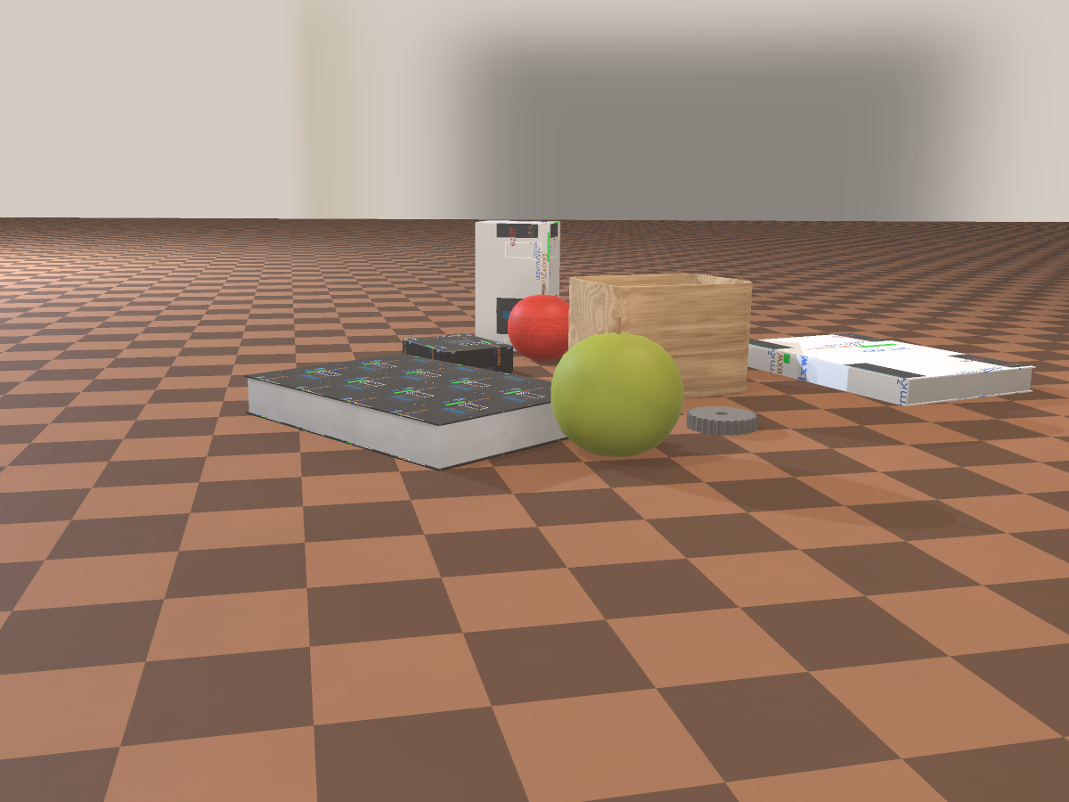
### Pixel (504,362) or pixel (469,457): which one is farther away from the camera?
pixel (504,362)

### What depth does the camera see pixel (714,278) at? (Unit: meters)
roughly 0.845 m

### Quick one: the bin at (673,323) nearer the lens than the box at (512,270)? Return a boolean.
true

